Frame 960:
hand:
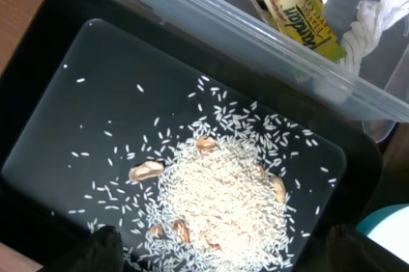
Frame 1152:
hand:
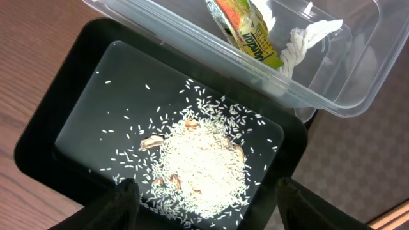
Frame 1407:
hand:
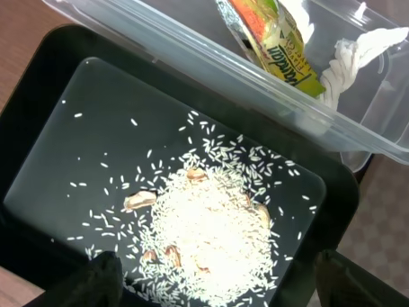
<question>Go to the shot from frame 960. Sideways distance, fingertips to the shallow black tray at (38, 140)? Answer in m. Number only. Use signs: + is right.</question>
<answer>-0.152</answer>
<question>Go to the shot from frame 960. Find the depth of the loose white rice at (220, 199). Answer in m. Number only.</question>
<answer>0.246</answer>
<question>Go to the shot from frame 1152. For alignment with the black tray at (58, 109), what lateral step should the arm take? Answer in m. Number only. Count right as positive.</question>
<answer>-0.172</answer>
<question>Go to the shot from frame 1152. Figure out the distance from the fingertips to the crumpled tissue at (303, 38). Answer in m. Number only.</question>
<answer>0.220</answer>
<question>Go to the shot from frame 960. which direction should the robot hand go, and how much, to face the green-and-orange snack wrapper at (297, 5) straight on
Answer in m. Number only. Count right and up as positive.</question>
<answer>[+0.058, +0.053]</answer>
